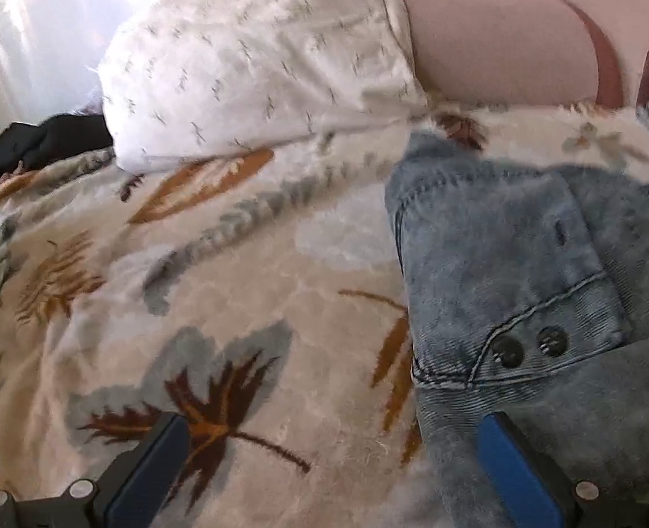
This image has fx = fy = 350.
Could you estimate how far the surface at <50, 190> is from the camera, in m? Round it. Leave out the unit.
0.38
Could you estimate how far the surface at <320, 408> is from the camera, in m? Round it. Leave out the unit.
0.15
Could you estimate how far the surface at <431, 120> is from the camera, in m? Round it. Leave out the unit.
0.36
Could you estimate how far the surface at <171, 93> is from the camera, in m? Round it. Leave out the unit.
0.32
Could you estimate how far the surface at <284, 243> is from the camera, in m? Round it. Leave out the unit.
0.24
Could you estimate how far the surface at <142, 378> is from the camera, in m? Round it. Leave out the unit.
0.18
